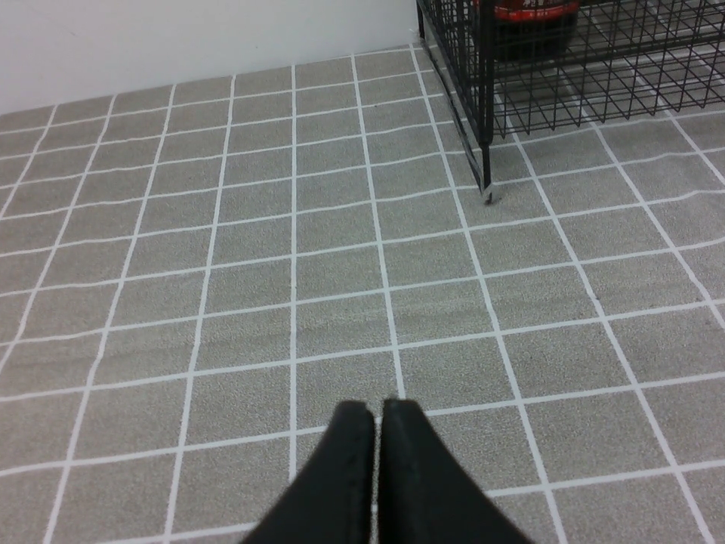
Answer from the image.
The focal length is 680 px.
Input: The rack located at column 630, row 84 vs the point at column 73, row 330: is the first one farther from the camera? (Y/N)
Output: Y.
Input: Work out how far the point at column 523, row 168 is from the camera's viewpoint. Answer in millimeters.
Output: Approx. 410mm.
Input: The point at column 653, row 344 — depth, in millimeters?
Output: Approx. 300mm.
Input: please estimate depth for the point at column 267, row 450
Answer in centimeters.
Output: Approx. 28.3cm.
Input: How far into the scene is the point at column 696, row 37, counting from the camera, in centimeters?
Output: Approx. 49.7cm.
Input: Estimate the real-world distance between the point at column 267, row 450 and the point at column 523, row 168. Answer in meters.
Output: Approx. 0.231m.
